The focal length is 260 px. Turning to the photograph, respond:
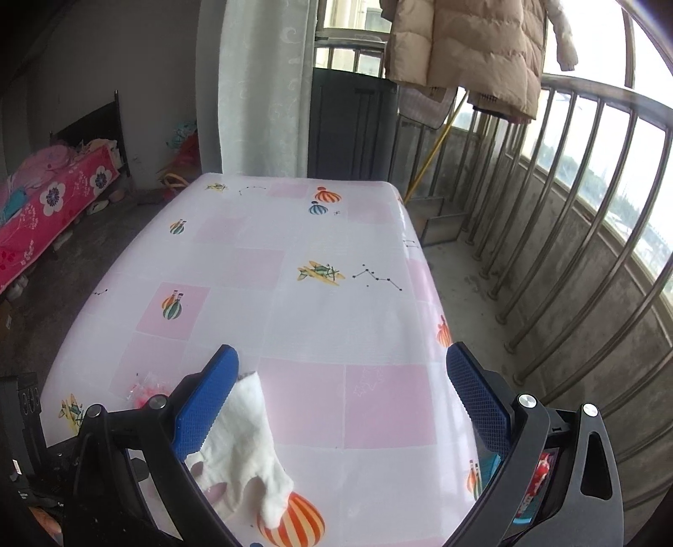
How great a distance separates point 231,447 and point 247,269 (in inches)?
9.99

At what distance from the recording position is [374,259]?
40.9cm

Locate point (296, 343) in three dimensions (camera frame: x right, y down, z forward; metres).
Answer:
(-0.053, 0.077, 0.287)

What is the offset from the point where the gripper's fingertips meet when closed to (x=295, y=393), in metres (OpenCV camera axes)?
(-0.050, 0.082, 0.110)

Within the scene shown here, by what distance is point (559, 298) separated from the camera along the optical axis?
0.683 m

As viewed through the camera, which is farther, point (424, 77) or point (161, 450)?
point (424, 77)

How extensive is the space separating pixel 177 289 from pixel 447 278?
3.453 feet

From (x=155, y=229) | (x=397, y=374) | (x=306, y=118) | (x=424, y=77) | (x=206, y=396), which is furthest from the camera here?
(x=306, y=118)

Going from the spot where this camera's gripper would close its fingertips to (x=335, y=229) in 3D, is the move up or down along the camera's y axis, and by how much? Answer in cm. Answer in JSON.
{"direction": "up", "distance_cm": 12.1}

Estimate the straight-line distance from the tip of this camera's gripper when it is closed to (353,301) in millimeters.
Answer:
211

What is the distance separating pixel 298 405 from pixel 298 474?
0.072 metres

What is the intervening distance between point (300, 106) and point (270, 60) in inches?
8.63

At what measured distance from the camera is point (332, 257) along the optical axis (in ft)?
1.336

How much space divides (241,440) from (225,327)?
0.145 m

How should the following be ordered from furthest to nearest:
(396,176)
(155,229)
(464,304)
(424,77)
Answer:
(396,176) > (464,304) > (424,77) > (155,229)

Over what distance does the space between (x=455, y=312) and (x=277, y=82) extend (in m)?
1.077

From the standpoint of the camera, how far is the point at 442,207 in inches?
53.88

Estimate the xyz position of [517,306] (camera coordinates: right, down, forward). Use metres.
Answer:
(0.714, 0.123, 0.882)

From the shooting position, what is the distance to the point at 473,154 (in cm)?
133.3

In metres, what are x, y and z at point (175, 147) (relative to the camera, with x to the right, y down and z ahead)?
(-0.956, -0.731, 1.117)

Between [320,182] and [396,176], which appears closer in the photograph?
[320,182]

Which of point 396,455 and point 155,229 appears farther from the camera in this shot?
point 155,229

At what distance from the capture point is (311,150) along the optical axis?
0.945m

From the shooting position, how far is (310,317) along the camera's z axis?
1.039 ft

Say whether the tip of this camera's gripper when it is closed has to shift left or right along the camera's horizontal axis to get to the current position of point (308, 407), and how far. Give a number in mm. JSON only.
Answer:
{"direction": "left", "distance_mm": 35}

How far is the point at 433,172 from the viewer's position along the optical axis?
4.844ft

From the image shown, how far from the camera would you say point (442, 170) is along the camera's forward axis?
58.06 inches
